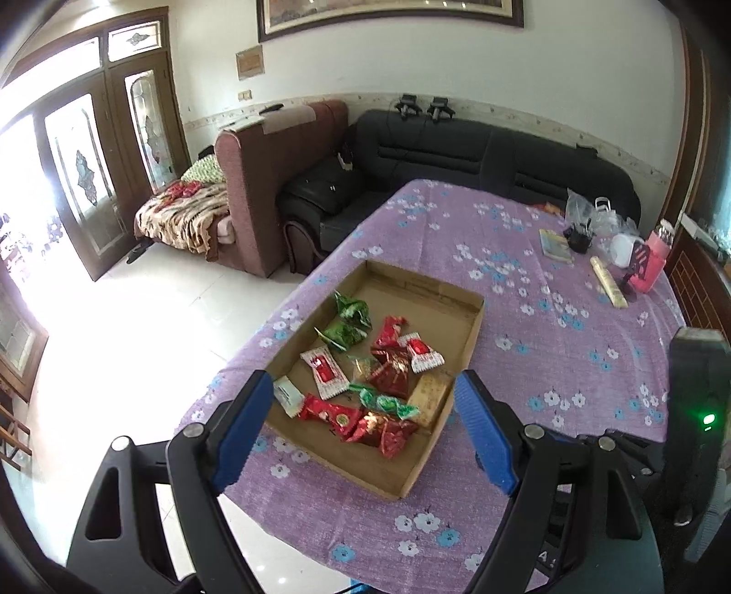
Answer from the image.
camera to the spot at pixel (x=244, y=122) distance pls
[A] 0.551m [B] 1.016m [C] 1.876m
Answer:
[B] 1.016m
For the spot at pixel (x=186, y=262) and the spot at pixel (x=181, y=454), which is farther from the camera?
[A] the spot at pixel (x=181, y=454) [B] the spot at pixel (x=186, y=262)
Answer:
[B] the spot at pixel (x=186, y=262)
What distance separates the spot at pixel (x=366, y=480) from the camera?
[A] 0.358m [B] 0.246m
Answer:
[B] 0.246m
